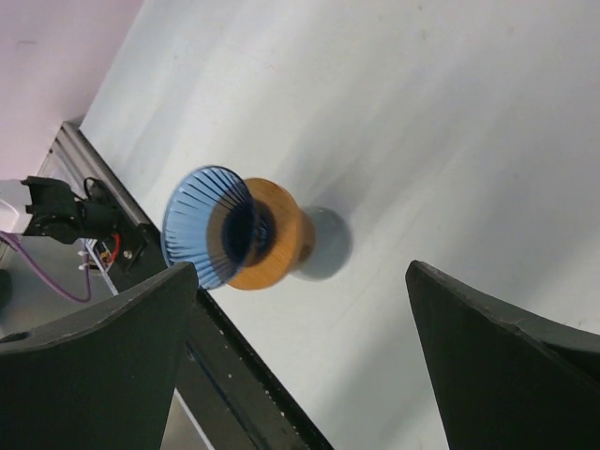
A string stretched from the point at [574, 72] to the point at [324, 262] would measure 31.0 cm.
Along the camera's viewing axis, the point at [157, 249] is 58.7 cm out.
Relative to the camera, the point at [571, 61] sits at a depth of 33.8 cm.
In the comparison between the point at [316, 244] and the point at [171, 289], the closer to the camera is the point at [171, 289].
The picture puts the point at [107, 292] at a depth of 64.9 cm.
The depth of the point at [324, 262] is 43.9 cm.
